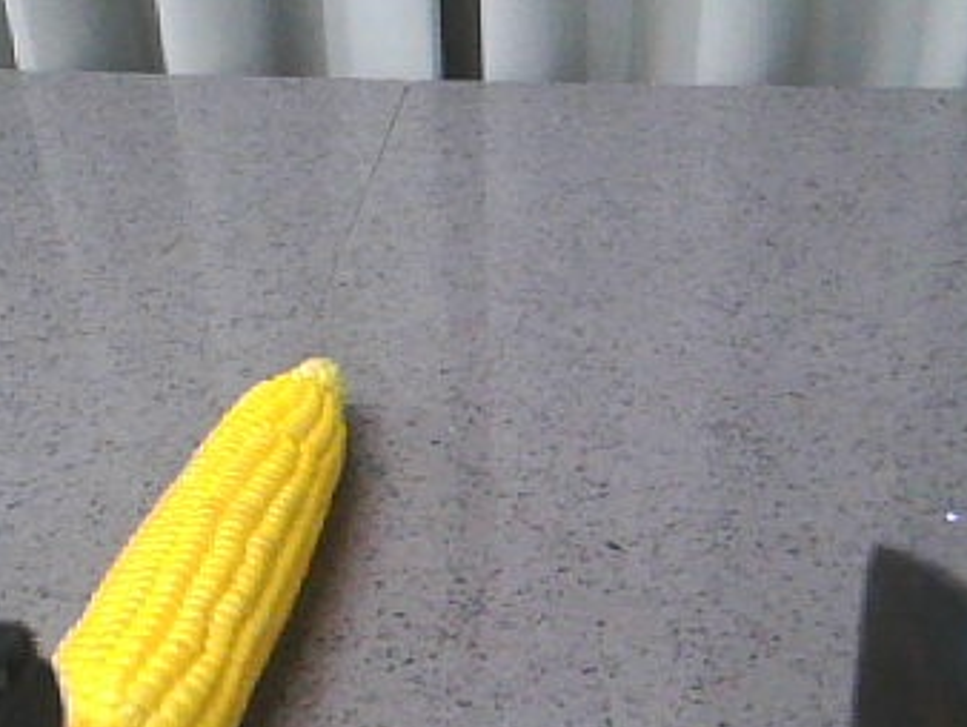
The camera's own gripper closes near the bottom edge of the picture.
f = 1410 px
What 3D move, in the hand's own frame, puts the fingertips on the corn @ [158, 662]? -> Left: 2.9 inches; down: 5.0 inches; forward: 7.7 inches.
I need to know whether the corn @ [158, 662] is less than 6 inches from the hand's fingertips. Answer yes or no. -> No.
